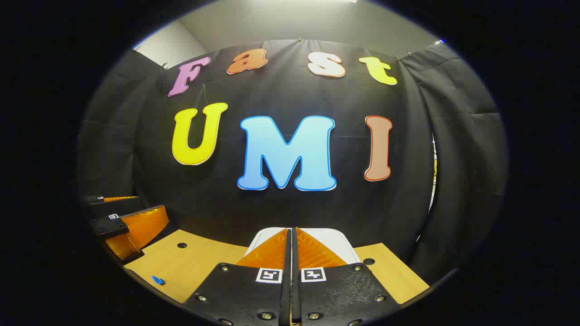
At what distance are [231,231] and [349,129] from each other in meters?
0.69

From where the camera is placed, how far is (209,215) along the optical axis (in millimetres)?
602

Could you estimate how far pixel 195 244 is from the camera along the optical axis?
23.25 inches

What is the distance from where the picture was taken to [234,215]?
1.916ft

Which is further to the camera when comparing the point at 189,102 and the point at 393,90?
the point at 189,102

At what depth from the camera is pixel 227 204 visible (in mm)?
574

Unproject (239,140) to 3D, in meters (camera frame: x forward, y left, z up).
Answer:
(0.520, 0.176, 0.155)

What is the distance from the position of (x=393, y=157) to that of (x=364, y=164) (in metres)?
0.16

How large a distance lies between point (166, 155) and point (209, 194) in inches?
13.62

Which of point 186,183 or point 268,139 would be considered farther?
point 186,183

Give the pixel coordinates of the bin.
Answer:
(337, 242)

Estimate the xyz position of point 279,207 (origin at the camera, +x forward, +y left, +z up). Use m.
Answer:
(0.546, 0.027, -0.126)

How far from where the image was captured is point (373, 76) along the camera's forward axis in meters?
0.44

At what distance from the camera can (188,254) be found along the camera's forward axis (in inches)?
19.28

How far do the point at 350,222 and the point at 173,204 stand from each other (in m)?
0.89

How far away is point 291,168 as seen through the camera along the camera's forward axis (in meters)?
0.49

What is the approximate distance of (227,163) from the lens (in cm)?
53.8

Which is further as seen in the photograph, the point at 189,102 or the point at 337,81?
the point at 189,102
